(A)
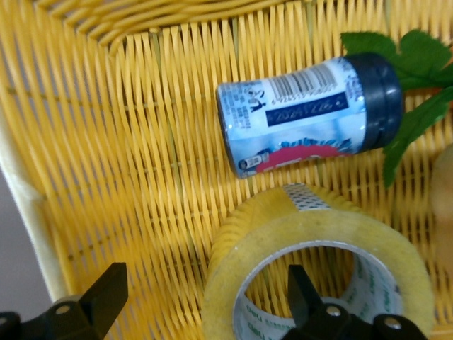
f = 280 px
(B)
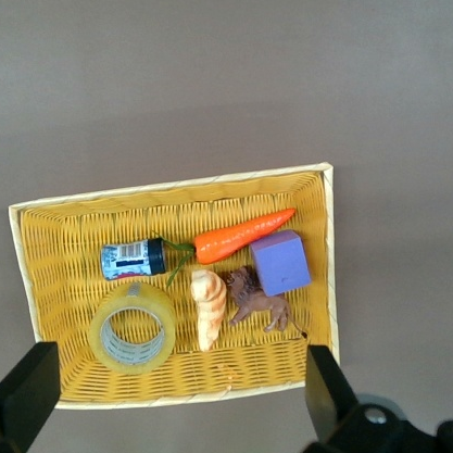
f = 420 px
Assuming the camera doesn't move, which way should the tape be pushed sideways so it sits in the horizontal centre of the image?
right
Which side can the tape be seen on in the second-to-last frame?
right
